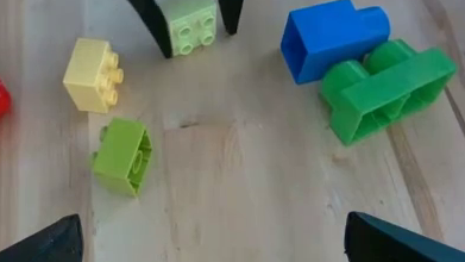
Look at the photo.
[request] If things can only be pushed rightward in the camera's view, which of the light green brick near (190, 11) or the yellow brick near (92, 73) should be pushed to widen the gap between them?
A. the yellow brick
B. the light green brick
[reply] B.
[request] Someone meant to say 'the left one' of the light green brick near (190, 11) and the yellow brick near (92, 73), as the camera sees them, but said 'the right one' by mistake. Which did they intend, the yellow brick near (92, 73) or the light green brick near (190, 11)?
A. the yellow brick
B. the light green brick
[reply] A.
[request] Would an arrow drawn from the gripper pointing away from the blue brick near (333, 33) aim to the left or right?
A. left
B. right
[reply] A.
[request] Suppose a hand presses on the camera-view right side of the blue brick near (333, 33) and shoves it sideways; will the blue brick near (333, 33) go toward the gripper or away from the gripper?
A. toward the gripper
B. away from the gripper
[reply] A.
